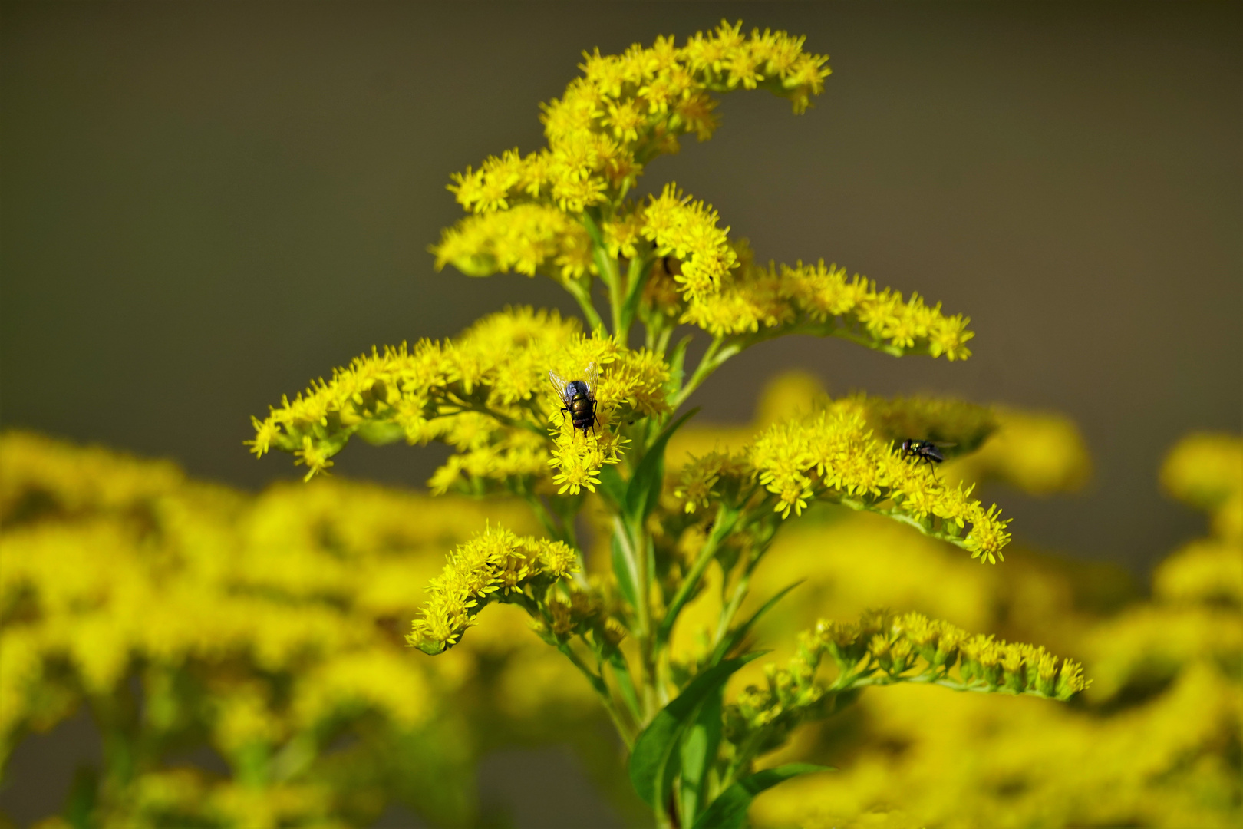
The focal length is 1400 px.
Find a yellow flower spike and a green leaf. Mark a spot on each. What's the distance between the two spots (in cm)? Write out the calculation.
Yellow flower spike: pixel (873, 473), depth ≈ 16.0 cm
Green leaf: pixel (673, 730), depth ≈ 16.1 cm
Offset in the image plane ≈ 3.7 cm
Depth offset = 16.1 − 16.0 = 0.1 cm
Total distance = √(offset in the image plane² + depth offset²) = √(3.7² + 0.1²) = 3.7 cm
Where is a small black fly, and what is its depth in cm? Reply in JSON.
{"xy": [578, 397], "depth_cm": 15.0}
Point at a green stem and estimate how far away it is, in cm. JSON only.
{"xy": [699, 568], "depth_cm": 17.4}
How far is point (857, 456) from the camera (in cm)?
16.1
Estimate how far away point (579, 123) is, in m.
0.167
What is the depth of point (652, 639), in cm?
17.7
